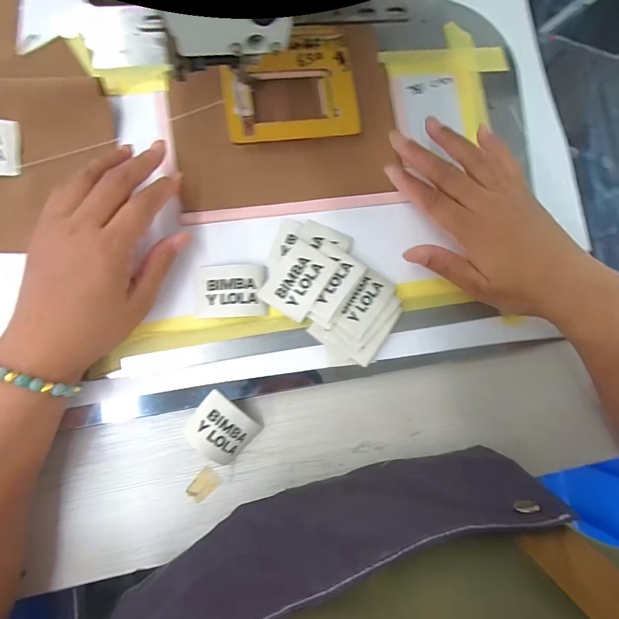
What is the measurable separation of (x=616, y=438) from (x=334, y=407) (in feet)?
0.82

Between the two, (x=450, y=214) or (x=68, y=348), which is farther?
(x=450, y=214)

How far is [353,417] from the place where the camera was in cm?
30.7

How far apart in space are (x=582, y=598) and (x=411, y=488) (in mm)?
87

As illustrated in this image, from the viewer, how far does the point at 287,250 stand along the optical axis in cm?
29.2

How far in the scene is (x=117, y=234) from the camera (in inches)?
8.86

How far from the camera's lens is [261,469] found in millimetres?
296

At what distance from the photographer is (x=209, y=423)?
10.69 inches

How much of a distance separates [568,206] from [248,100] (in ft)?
0.98

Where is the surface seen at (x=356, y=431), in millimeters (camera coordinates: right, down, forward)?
(40, 104, 306)

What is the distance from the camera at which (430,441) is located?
0.31 metres

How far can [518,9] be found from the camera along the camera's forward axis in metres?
0.35

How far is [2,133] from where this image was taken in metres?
0.27

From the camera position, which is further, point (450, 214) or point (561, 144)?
point (561, 144)

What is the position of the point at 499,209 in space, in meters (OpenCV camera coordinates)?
(0.141, -0.074, 0.268)

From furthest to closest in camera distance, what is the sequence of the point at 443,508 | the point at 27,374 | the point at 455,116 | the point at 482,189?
1. the point at 455,116
2. the point at 482,189
3. the point at 27,374
4. the point at 443,508

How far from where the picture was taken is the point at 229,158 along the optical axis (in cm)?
29.3

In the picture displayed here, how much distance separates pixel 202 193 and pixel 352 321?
15.9 cm

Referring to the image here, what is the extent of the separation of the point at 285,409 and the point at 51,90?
312mm

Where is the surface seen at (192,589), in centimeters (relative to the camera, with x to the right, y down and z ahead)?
(-6.0, 14.5, 18.7)

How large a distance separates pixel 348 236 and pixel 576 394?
25.1cm

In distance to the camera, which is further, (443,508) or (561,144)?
(561,144)

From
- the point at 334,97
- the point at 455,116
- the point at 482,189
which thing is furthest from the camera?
the point at 455,116
